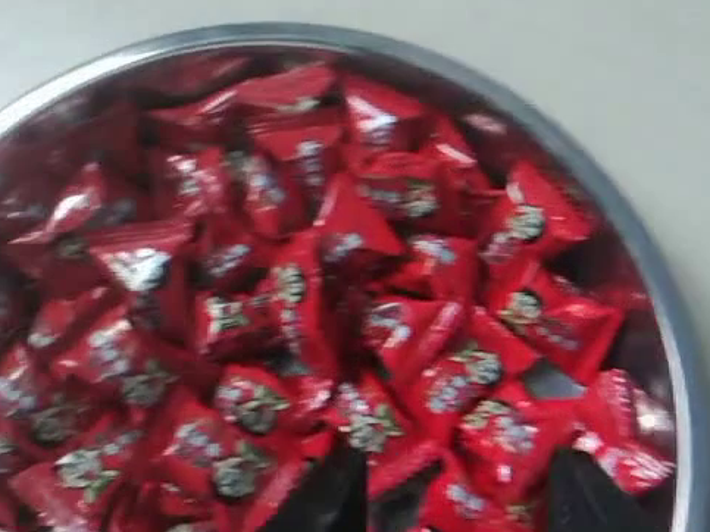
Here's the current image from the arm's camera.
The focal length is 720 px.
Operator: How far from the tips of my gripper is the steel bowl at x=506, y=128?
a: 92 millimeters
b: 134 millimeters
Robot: b
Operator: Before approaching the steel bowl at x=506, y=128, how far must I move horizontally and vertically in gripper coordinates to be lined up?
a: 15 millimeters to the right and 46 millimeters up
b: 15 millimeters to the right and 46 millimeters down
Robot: a
